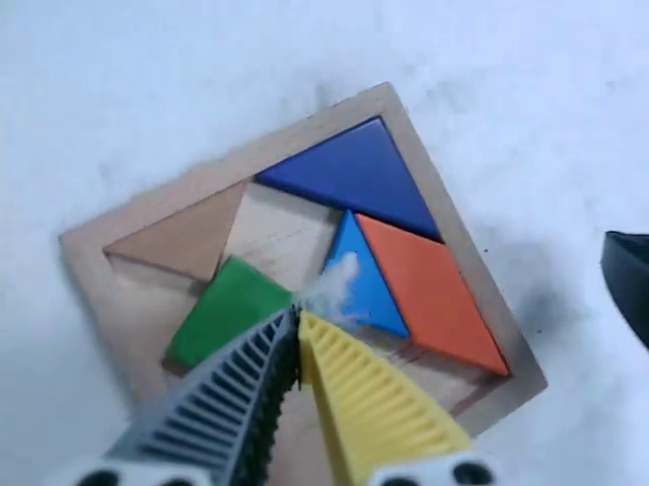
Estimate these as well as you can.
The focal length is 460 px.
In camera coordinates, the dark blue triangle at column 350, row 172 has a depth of 15.7 cm.
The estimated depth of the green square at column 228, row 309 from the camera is 14.9 cm.
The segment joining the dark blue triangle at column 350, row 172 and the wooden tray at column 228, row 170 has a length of 4.1 cm.
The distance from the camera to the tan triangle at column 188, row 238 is 15.2 cm.
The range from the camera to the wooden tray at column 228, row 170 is 15.2 cm.
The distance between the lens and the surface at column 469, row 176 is 17.4 cm.
